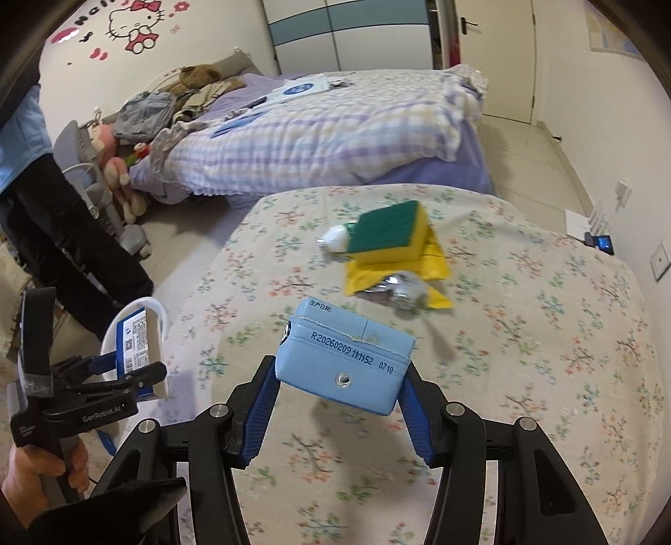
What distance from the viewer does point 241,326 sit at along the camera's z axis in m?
0.30

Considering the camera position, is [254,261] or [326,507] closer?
[326,507]

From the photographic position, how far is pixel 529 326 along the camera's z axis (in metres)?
0.24

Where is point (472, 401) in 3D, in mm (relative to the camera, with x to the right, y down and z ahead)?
(128, 100, 207)

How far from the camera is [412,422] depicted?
0.08 m

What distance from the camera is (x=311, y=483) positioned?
0.612ft

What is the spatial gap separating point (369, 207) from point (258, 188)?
0.38 meters

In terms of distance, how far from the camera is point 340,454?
0.20 meters

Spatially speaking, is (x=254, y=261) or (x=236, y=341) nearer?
(x=236, y=341)

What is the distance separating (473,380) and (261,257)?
0.32 meters

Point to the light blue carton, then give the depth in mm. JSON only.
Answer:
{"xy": [346, 365], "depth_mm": 97}

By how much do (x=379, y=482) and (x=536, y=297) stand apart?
0.905 feet

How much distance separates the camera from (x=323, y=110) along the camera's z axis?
0.48 metres

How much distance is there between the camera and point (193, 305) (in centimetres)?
34.6

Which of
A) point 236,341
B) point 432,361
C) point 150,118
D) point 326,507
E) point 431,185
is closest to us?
point 326,507

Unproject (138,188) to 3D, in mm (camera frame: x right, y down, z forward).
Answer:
(-1152, -619, 1071)

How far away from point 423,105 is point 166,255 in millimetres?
1145

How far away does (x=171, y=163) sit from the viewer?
0.77m
